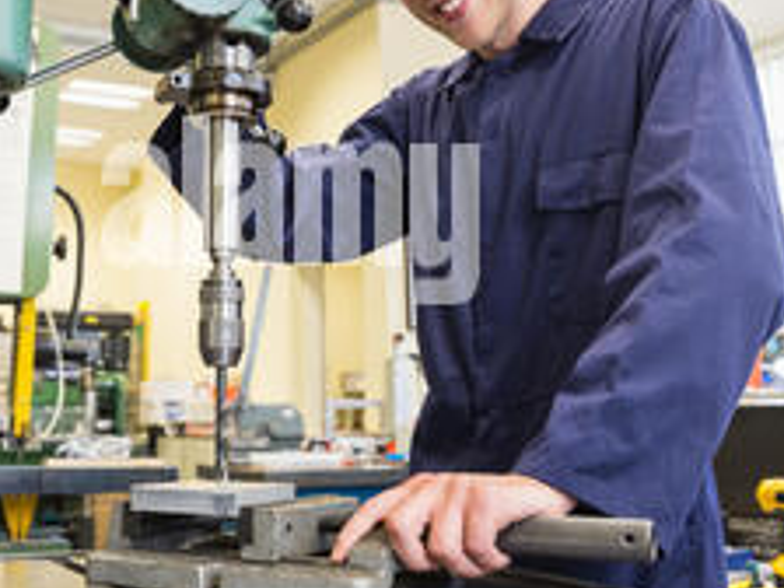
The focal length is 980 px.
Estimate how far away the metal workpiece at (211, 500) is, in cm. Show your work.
Endpoints: (128, 499), (292, 499)
Real size ≈ 11.6 cm
Size in pixels = 292 − 128 = 164 px
Depth = focal length × real size ÷ size in pixels = 980 × 11.6 ÷ 164 = 69.3 cm
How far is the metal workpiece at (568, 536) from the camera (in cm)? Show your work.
Endpoints: (499, 538), (656, 542)
Real size ≈ 9.5 cm
Size in pixels = √((656 − 499)² + (542 − 538)²) = 157 px
Depth = focal length × real size ÷ size in pixels = 980 × 9.5 ÷ 157 = 59.3 cm
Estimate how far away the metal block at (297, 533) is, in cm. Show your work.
Endpoints: (240, 526), (354, 511)
Real size ≈ 7.9 cm
Size in pixels = √((354 − 240)² + (526 − 511)²) = 115 px
Depth = focal length × real size ÷ size in pixels = 980 × 7.9 ÷ 115 = 67.3 cm
